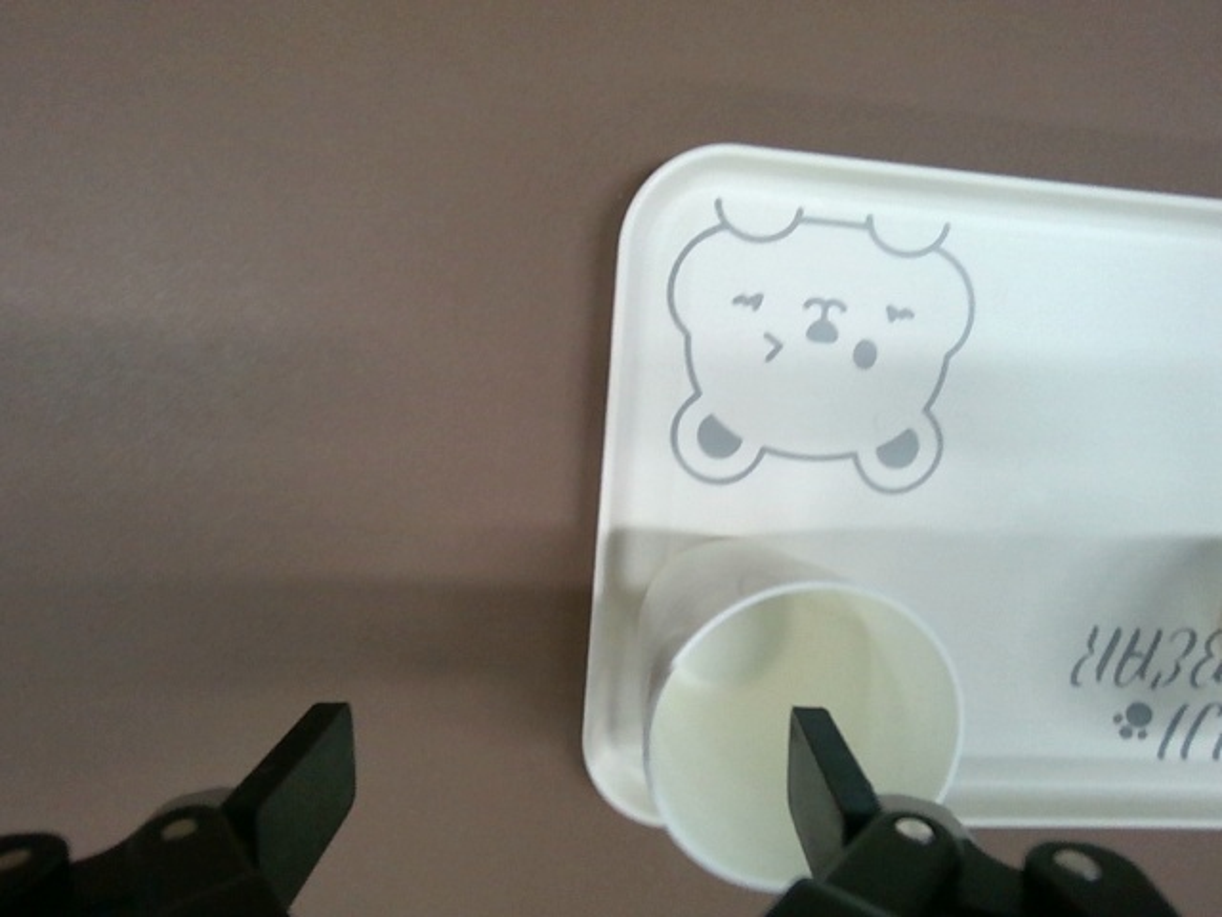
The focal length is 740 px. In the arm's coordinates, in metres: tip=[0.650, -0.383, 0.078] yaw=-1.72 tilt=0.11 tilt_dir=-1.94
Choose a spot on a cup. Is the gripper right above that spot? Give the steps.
Cup: at (753, 635)
Spot straight below the gripper: (558, 625)
Error right in the image ≈ 0.064 m
Error up in the image ≈ -0.004 m
Image right, in the arm's axes = (cos(yaw), sin(yaw)) = (cos(-1.72), sin(-1.72)) = (-0.149, -0.989)
Image up, in the arm's axes = (-sin(yaw), cos(yaw)) = (0.989, -0.149)
Move = error right × image right + error up × image up = 0.064 × (-0.149, -0.989) + (-0.004) × (0.989, -0.149) = (-0.013, -0.063) m
Target = tip + move = (0.650, -0.383) + (-0.013, -0.063) = (0.637, -0.446) m
Distance to move = √((-0.013)² + (-0.063)²) = 0.064 m
Lined up (within 0.02 m)? 0.064 ≥ 0.02, so no
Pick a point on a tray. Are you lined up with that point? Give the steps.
Tray: at (999, 459)
Spot straight below the gripper: (558, 625)
Error right in the image ≈ 0.152 m
Error up in the image ≈ 0.052 m
Image right, in the arm's axes = (cos(yaw), sin(yaw)) = (cos(-1.72), sin(-1.72)) = (-0.149, -0.989)
Image up, in the arm's axes = (-sin(yaw), cos(yaw)) = (0.989, -0.149)
Move = error right × image right + error up × image up = 0.152 × (-0.149, -0.989) + 0.052 × (0.989, -0.149) = (0.029, -0.158) m
Target = tip + move = (0.650, -0.383) + (0.029, -0.158) = (0.679, -0.541) m
Distance to move = √(0.029² + (-0.158)²) = 0.161 m
Lined up (within 0.02 m)? 0.161 ≥ 0.02, so no
